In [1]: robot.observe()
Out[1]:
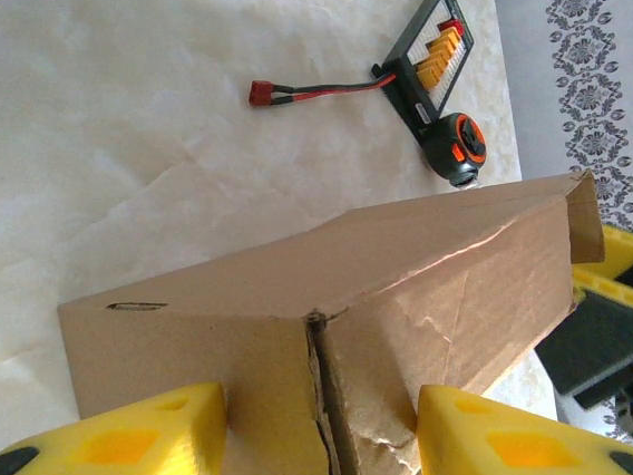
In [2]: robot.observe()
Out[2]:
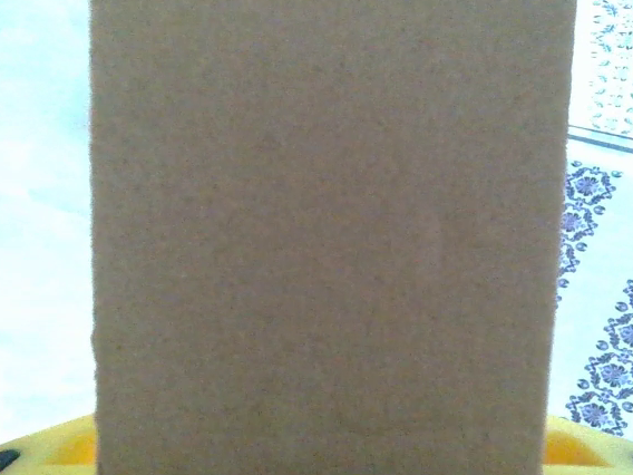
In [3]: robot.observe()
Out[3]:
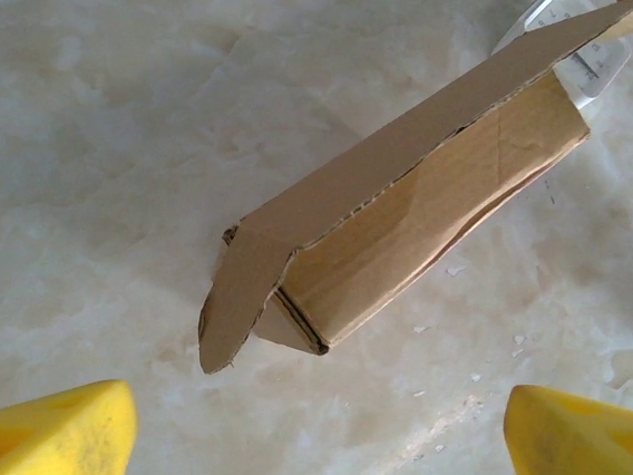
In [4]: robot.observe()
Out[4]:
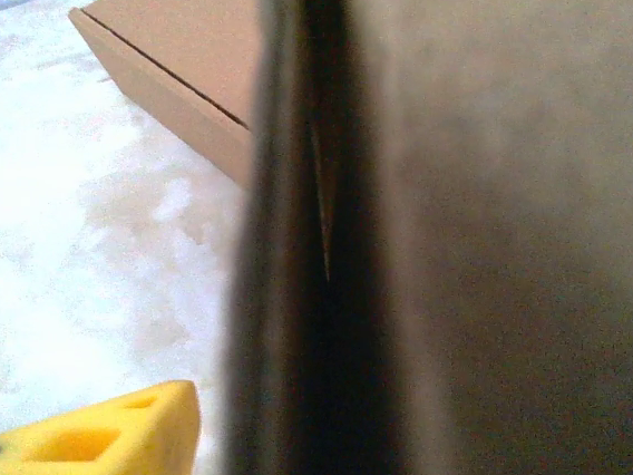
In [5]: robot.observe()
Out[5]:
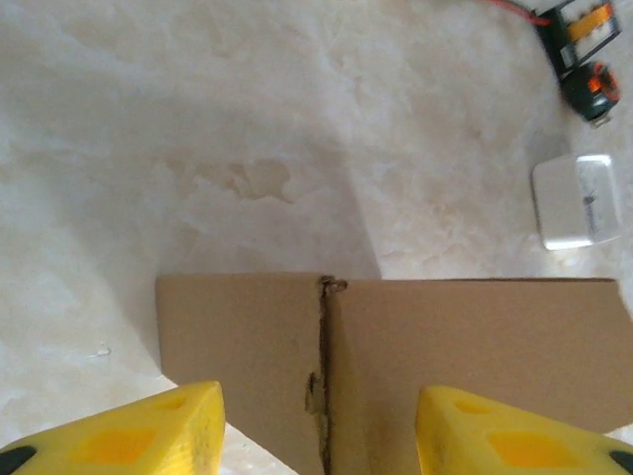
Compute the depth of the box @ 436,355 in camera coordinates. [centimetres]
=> In this image, the depth of the box @ 436,355 is roughly 11.7 cm.
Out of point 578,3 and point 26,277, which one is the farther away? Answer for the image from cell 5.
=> Checking point 578,3 against point 26,277, the farther from the camera turns out to be point 578,3.
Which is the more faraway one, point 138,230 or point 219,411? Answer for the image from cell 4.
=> Comparing point 219,411 and point 138,230, the more distant object is point 138,230.
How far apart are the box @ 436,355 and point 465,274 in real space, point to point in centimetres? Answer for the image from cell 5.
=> In the real scene, the box @ 436,355 and point 465,274 are separated by 26.0 cm, point to point.
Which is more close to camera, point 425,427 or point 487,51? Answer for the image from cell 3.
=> Of point 425,427 and point 487,51, the shallower in depth is point 425,427.
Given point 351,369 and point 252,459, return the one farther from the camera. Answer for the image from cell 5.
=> Of point 351,369 and point 252,459, the one sitting further away is point 252,459.
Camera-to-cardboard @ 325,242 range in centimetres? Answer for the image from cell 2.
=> The depth of the cardboard @ 325,242 is 5.0 cm.
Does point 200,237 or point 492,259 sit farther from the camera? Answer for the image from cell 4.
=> When point 200,237 and point 492,259 are compared by camera distance, the farther is point 200,237.
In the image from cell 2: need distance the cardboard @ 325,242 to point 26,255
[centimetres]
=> The segment joining the cardboard @ 325,242 and point 26,255 has a length of 13.7 cm.
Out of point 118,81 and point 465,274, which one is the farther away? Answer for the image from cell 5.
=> Between point 465,274 and point 118,81, the one that lies farther from the camera is point 465,274.
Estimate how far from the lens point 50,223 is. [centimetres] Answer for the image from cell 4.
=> The camera sees point 50,223 at a depth of 20.7 cm.
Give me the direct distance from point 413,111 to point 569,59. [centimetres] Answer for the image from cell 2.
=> Going straight from point 413,111 to point 569,59 covers 1.9 cm.
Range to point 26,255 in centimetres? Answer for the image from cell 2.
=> The scene depth at point 26,255 is 14.6 cm.
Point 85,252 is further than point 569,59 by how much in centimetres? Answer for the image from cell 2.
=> Point 85,252 is farther from the camera than point 569,59 by 11.2 cm.
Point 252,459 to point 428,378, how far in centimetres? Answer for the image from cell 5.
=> Going straight from point 252,459 to point 428,378 covers 17.3 cm.
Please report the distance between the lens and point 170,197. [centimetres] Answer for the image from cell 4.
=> Point 170,197 sits 21.1 cm from the camera.
